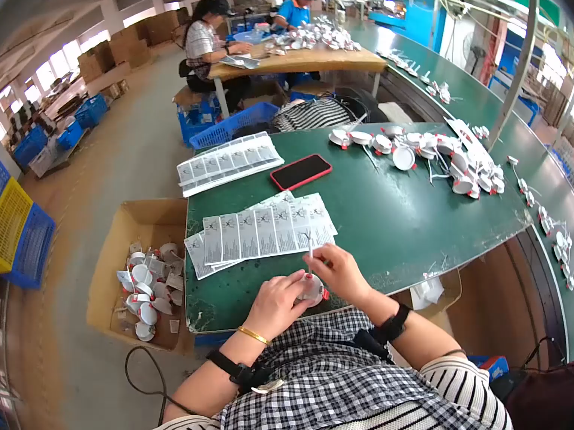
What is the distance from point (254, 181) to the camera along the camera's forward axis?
0.630 m

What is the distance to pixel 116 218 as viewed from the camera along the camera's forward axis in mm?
646

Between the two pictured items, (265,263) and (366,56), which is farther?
(366,56)

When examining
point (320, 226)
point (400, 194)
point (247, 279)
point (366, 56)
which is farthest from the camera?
point (366, 56)

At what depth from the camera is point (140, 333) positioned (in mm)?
514

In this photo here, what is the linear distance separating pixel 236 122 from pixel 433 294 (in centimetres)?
167.0

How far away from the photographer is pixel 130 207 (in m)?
0.675

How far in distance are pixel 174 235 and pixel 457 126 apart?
1314mm

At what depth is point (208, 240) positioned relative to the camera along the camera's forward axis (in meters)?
0.516

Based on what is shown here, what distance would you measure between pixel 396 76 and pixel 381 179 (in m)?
1.189

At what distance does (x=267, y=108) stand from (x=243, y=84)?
324mm

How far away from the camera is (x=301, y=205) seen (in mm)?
562

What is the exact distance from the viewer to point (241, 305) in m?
0.434

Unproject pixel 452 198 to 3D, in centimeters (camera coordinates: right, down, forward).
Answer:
(51.2, -5.1, 57.5)

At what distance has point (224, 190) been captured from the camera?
617mm

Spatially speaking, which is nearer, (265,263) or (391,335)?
(391,335)

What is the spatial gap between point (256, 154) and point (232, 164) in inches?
3.09

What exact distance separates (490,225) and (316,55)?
1423mm

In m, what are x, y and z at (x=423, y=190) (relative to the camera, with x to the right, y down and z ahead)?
(0.411, -0.074, 0.599)

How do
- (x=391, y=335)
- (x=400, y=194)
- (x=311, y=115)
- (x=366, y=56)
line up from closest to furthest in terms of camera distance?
(x=391, y=335), (x=400, y=194), (x=311, y=115), (x=366, y=56)

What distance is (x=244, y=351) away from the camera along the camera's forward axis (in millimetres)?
306

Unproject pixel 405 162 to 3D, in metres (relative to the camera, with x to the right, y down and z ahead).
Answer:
(0.358, -0.158, 0.616)
